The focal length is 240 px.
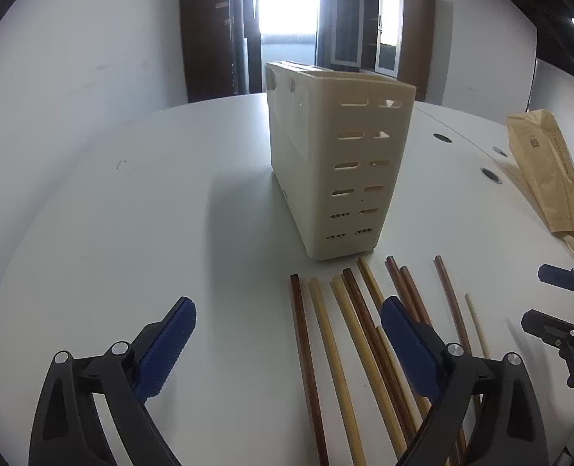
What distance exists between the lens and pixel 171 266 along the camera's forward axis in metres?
0.23

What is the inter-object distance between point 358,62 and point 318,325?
9.982 feet

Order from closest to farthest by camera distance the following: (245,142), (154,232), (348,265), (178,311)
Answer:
(178,311)
(348,265)
(154,232)
(245,142)

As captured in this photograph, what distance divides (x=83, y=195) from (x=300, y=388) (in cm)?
47.9

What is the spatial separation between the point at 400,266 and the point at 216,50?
2.19 m

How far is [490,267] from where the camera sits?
219 mm

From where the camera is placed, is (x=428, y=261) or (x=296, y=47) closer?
(x=428, y=261)

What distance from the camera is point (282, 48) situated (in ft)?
7.84

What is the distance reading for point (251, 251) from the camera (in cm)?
24.1

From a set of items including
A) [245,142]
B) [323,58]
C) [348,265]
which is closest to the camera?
[348,265]

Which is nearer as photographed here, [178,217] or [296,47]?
[178,217]

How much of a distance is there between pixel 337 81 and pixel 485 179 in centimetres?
47.4

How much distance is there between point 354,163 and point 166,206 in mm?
250

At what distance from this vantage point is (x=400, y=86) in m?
0.13

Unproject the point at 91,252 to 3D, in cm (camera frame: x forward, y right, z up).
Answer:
(23.6, -25.5, -2.5)

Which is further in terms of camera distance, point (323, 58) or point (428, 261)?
point (323, 58)

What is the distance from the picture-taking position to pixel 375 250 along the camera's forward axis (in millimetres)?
242

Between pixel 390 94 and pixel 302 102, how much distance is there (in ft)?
0.21

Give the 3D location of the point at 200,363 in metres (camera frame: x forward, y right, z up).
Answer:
(0.159, -0.068, -0.102)

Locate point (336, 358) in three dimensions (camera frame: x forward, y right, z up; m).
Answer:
(0.164, 0.038, -0.096)

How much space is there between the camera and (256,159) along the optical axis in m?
0.38

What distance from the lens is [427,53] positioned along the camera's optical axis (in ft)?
4.87

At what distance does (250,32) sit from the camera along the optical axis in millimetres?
2130
